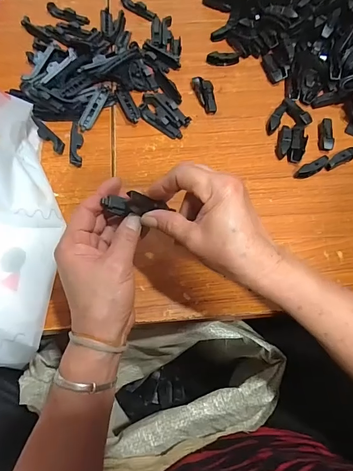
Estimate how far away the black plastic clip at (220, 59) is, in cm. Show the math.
Edges: (206, 58), (239, 59)
Real size ~ 5.3 cm
Apparent size = sqrt((239 - 206)**2 + (59 - 58)**2) = 33 px
Focal length ~ 340 px
Depth = focal length * real size / apparent size = 340 * 5.3 / 33 = 54.6 cm
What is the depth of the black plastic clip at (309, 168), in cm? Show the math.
Edges: (293, 176), (328, 160)
Real size ~ 5.4 cm
Apparent size = sqrt((328 - 293)**2 + (176 - 160)**2) = 38 px
Depth = focal length * real size / apparent size = 340 * 5.4 / 38 = 48.3 cm
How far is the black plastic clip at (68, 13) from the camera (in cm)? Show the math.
Edges: (46, 7), (89, 22)
Real size ~ 7.8 cm
Apparent size = sqrt((89 - 46)**2 + (22 - 7)**2) = 46 px
Depth = focal length * real size / apparent size = 340 * 7.8 / 46 = 57.7 cm
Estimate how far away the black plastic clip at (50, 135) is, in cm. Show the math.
Edges: (32, 119), (64, 150)
Real size ~ 6.3 cm
Apparent size = sqrt((64 - 32)**2 + (150 - 119)**2) = 45 px
Depth = focal length * real size / apparent size = 340 * 6.3 / 45 = 47.6 cm
